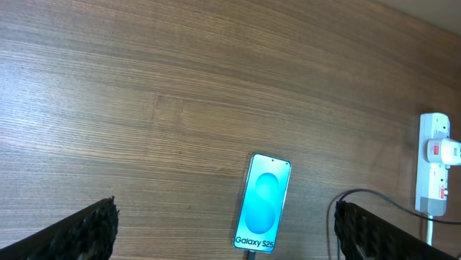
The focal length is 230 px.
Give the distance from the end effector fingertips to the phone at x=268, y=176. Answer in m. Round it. 0.28
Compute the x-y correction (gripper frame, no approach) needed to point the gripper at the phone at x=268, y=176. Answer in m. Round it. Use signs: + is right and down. (0.06, 0.16)
